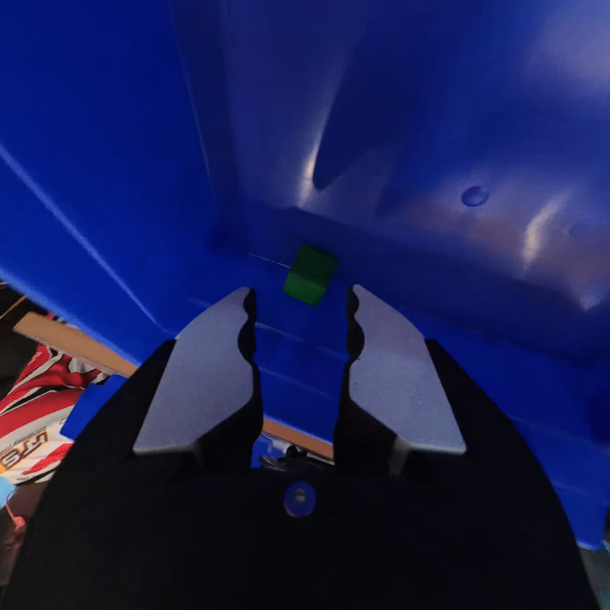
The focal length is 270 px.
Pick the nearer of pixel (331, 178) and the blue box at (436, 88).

The blue box at (436, 88)

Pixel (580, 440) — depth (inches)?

About 6.4 inches

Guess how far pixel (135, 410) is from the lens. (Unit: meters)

About 0.068 meters

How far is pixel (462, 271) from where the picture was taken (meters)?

About 0.151 meters

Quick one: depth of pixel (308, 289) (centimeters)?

About 17.1 centimeters

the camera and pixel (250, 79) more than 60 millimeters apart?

Yep

